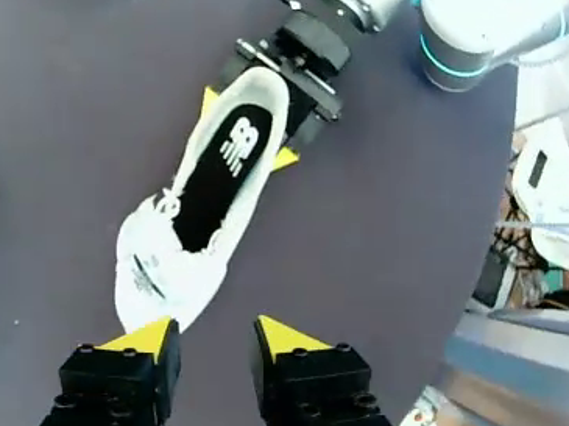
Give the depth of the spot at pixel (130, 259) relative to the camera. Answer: 30.0 centimetres.
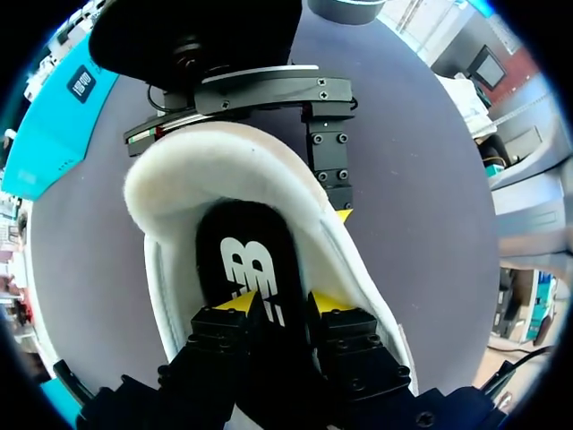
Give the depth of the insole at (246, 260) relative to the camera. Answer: 10.1 centimetres.
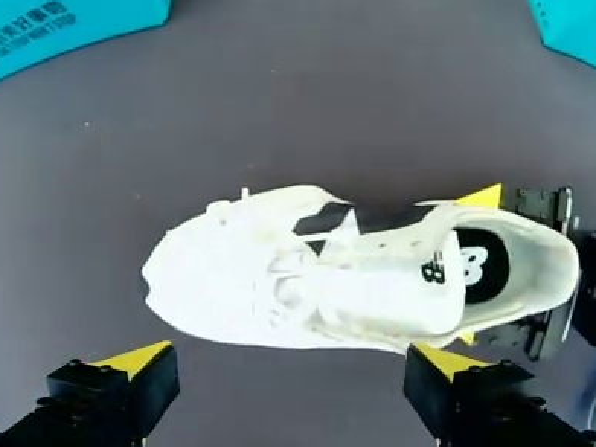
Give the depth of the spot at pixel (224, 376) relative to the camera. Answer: 25.6 centimetres.
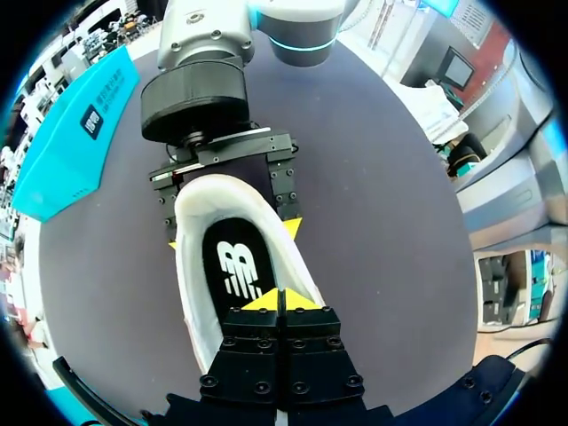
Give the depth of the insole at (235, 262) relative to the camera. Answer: 15.2 centimetres.
